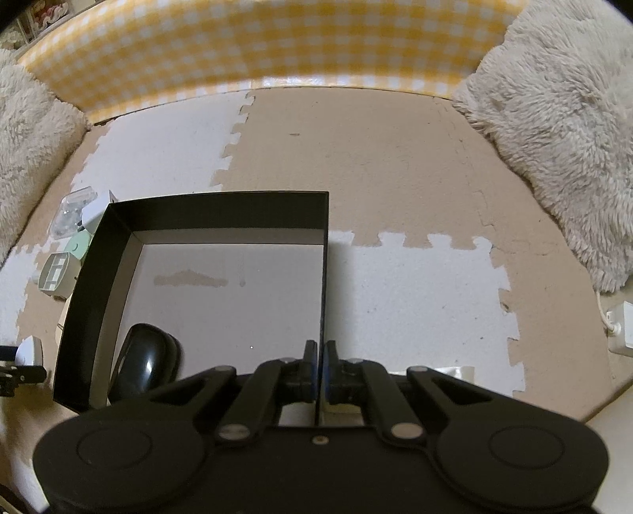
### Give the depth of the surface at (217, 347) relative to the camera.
Somewhere near 8.5 inches.

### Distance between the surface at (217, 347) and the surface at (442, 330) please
7.2 inches or so.

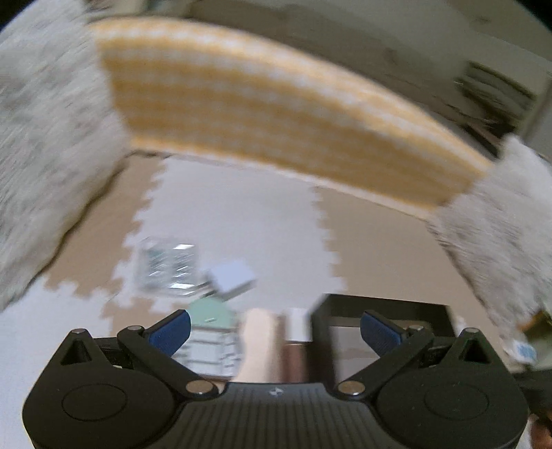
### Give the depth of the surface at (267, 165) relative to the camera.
Somewhere near 18.6 inches.

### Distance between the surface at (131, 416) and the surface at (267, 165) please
18.7 inches or so.

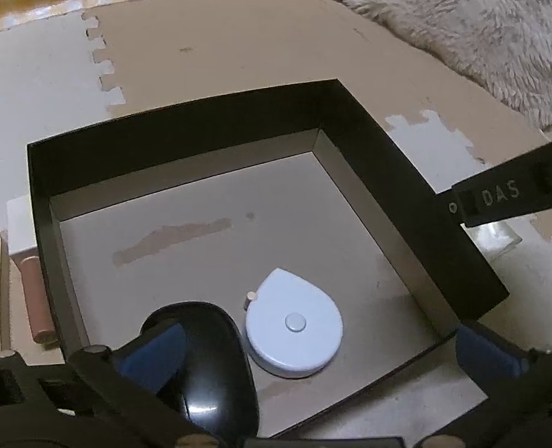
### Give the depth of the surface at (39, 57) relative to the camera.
Somewhere near 13.4 inches.

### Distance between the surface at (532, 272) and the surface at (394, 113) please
7.6 inches or so.

